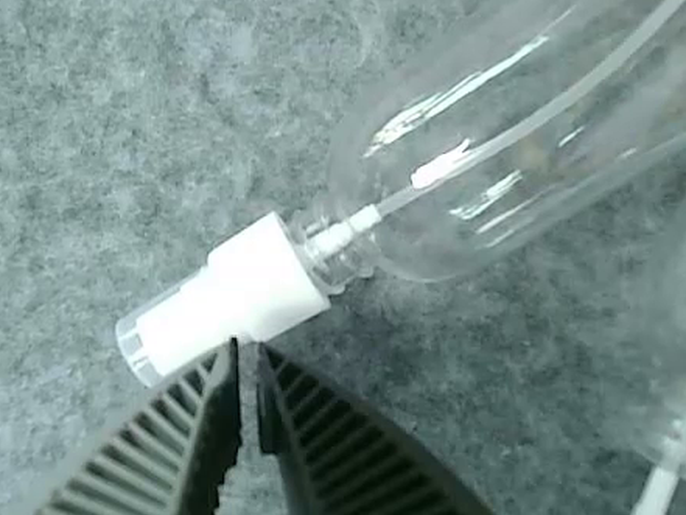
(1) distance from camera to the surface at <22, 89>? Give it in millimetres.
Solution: about 163 mm
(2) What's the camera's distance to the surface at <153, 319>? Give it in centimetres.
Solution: about 13.3 cm
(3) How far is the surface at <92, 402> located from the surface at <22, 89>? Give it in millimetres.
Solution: about 75 mm
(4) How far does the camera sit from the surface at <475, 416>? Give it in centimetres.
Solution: about 14.0 cm
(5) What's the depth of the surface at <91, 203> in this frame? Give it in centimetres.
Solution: about 15.6 cm
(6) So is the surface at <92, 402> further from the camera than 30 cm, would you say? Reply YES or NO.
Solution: NO
